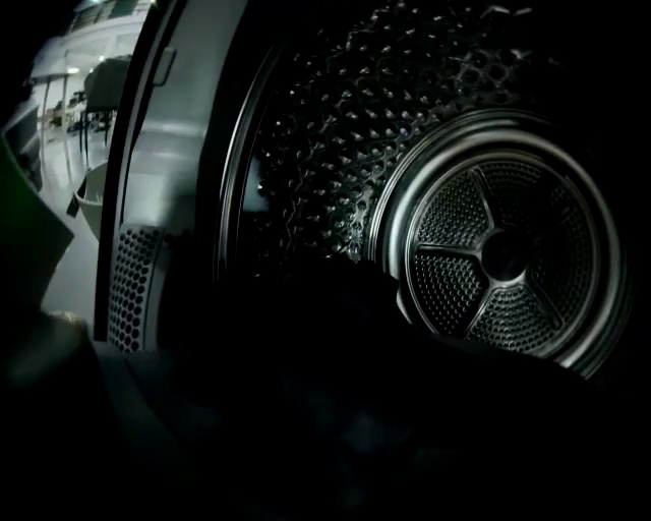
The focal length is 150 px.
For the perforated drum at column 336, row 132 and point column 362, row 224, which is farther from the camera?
point column 362, row 224
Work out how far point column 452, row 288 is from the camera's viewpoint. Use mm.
257
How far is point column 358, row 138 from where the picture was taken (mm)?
229
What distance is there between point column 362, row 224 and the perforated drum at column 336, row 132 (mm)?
201
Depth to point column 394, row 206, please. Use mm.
331
